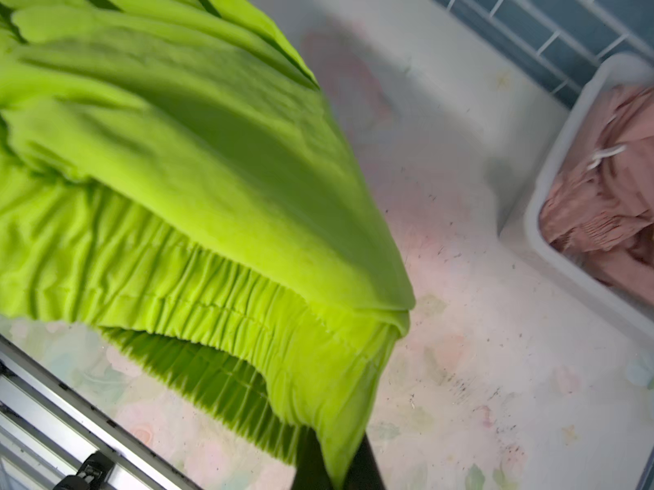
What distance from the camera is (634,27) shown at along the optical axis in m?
0.350

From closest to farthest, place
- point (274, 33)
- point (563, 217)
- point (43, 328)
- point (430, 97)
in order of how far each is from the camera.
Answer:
point (274, 33) < point (563, 217) < point (43, 328) < point (430, 97)

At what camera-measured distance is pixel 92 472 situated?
304 millimetres

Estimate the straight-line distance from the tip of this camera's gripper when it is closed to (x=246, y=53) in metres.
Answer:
0.196

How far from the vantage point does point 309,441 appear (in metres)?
0.073

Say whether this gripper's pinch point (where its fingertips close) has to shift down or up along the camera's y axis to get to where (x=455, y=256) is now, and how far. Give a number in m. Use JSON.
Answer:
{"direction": "up", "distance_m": 0.038}

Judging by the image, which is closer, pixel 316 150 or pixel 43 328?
pixel 316 150

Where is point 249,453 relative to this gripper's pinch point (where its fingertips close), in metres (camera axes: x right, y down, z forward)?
(-0.096, 0.187, 0.240)

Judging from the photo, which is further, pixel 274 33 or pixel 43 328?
pixel 43 328

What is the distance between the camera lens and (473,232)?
395 mm

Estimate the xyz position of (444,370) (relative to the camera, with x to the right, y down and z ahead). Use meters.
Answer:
(0.159, 0.159, 0.366)

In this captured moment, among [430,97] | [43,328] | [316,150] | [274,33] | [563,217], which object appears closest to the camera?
[316,150]

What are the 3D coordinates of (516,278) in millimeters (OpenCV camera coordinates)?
(274, 45, 391)

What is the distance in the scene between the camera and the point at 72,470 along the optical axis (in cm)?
31.4

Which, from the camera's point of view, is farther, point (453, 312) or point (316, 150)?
point (453, 312)

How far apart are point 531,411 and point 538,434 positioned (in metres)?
0.030

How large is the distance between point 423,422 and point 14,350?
1.656ft

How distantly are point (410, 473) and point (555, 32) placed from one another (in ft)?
2.003

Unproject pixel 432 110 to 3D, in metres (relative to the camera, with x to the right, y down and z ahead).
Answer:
(0.157, -0.186, 0.414)

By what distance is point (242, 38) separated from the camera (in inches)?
7.38

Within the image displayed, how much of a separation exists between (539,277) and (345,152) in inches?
15.35

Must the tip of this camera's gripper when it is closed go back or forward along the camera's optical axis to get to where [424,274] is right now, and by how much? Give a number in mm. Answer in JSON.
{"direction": "forward", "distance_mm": 288}

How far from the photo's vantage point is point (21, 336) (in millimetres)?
330

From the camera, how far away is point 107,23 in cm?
17.1

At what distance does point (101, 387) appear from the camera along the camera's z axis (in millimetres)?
330

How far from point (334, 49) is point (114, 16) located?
1.020 ft

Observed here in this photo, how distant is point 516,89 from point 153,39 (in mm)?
489
